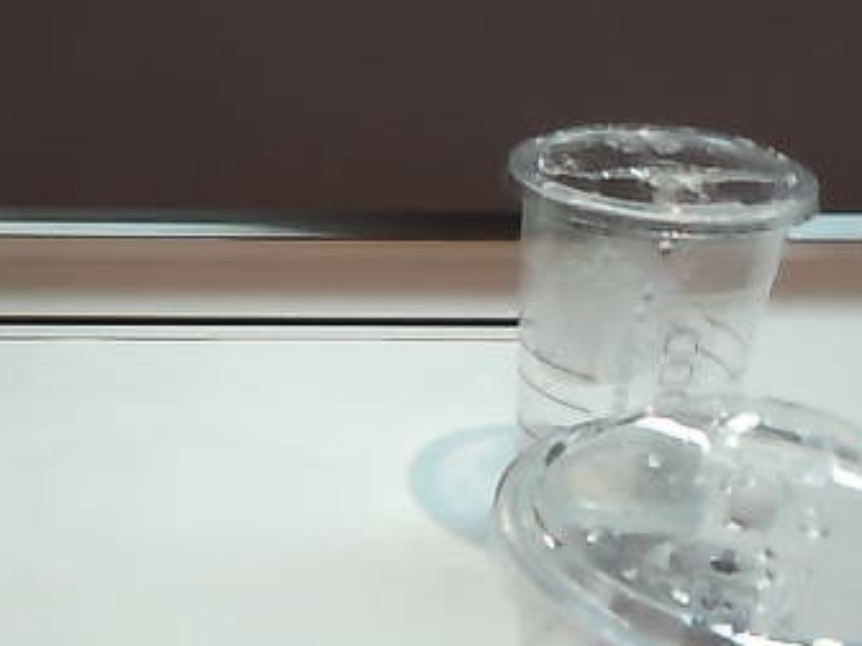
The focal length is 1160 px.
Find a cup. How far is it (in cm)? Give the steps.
Pixel: (652, 226)
Edge pixels: (521, 282), (775, 272)
Size in pixels = √((775 − 521)² + (282 − 272)²) = 254 px
Actual size ≈ 7.8 cm
Depth = focal length × actual size ÷ size in pixels = 1160 × 7.8 ÷ 254 = 35.6 cm
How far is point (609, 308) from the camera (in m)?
0.36
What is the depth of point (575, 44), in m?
0.67
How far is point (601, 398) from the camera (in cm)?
38.0
